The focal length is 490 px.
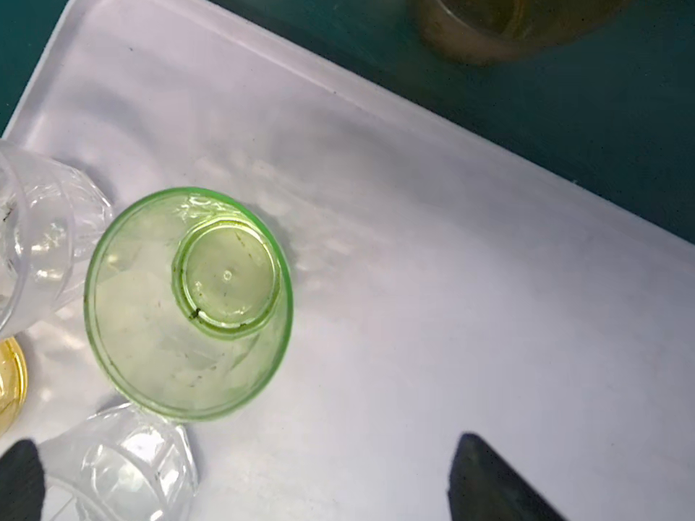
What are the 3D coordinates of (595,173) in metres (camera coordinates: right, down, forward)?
(0.106, -0.038, 0.246)

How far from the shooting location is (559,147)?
24.4 cm

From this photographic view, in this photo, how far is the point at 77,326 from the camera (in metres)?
0.231

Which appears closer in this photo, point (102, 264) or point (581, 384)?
point (102, 264)

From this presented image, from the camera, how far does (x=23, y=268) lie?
148mm

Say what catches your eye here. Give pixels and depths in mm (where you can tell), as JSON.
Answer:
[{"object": "tray", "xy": [517, 312], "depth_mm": 246}, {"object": "short green glass", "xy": [189, 303]}]

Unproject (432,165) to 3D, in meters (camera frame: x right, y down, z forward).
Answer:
(0.037, -0.042, 0.239)

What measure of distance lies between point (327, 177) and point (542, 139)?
0.097 metres

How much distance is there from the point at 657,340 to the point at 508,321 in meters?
0.060

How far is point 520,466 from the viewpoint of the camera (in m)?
0.250

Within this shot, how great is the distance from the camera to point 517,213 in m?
0.243

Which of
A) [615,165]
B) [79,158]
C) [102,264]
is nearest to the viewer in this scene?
[102,264]

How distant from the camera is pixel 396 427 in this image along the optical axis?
245 millimetres

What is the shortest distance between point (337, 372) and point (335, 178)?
8.5 centimetres

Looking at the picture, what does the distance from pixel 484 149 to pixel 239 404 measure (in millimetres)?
152

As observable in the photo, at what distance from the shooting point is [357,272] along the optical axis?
0.240m

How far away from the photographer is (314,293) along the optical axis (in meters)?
0.239

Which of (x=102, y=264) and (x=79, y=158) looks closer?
(x=102, y=264)
